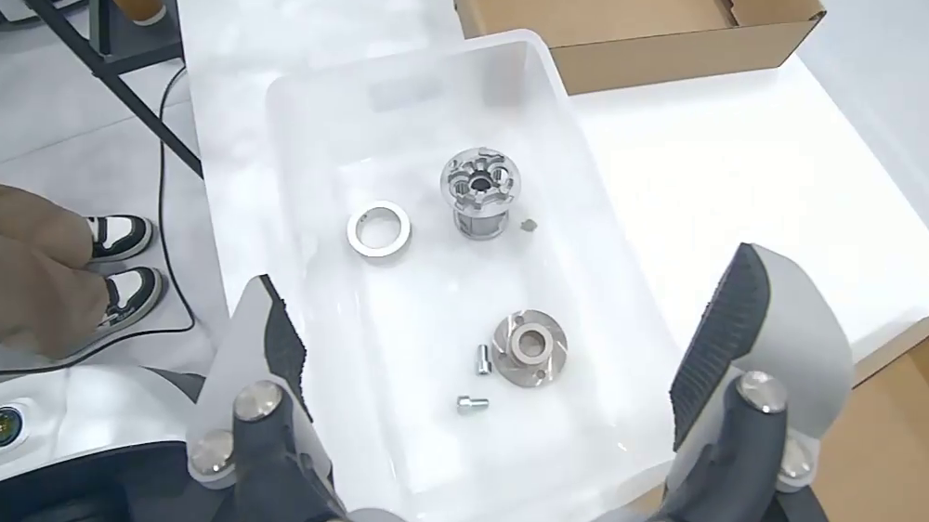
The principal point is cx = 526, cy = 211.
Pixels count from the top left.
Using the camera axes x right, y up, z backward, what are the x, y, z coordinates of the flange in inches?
[0.4, -3.6, -12.8]

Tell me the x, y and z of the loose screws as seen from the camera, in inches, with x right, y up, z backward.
[-1.2, -4.9, -12.1]

